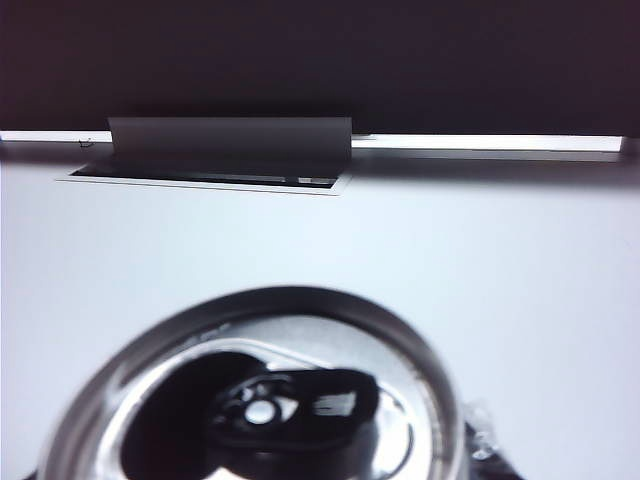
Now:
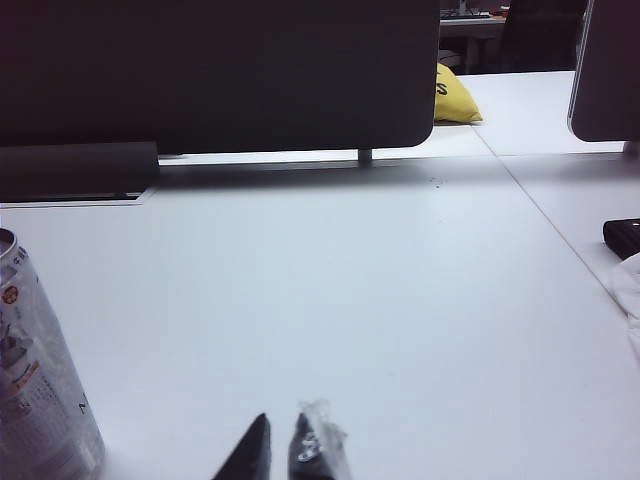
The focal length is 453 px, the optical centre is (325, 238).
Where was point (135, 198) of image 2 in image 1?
[327, 186]
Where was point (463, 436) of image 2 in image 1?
out of view
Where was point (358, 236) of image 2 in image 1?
out of view
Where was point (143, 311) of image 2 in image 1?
[390, 368]
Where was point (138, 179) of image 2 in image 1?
[325, 163]
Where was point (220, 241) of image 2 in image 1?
[465, 260]
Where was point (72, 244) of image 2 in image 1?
[265, 242]
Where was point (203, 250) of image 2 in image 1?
[445, 272]
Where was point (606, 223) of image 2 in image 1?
out of view
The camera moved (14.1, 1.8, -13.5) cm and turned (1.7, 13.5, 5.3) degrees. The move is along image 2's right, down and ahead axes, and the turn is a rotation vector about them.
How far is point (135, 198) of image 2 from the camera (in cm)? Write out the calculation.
In image 1: (327, 186)
Lens distortion: small
With the camera's turn undone = (327, 186) rotated by (-1.7, -13.5, -5.3) degrees = (214, 203)
Disparity in x = 214 - 135 = 79 px
Pixels from centre = 214 - 325 = -111 px
Depth = (focal length · move right - pixels from centre · move ahead) / disparity = (453 · 14.1 - (-111) · (-13.5)) / 79 = (6387.3 - 1498.5) / 79 = 4888.8 / 79 = 61.9 cm
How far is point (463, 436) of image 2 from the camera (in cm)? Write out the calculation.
In image 1: out of view, so can't triangulate
Estimated depth ≈ 26.8 cm
